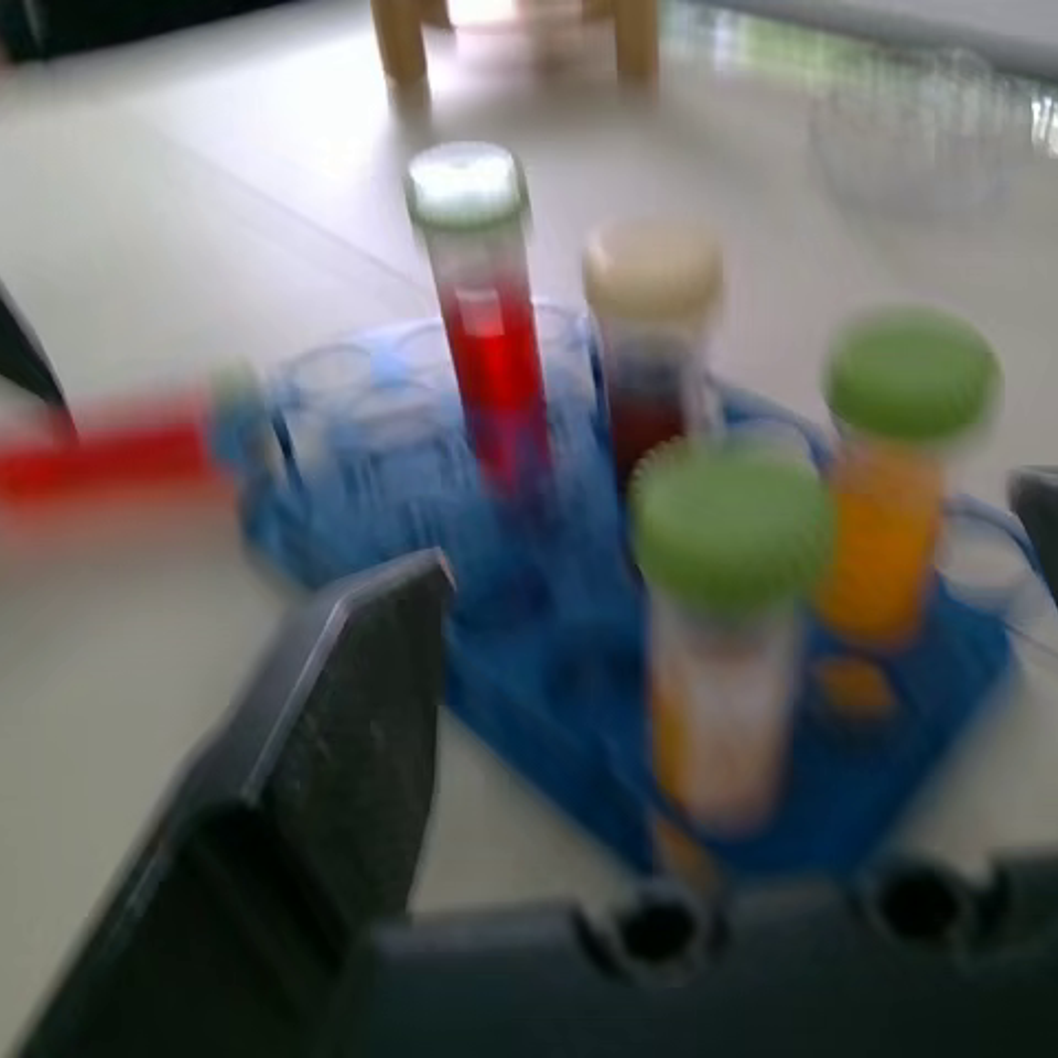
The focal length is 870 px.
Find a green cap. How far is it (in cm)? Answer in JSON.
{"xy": [913, 373], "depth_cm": 17.3}
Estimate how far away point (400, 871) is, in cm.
7.9
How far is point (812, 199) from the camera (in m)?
0.508
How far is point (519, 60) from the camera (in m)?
0.685
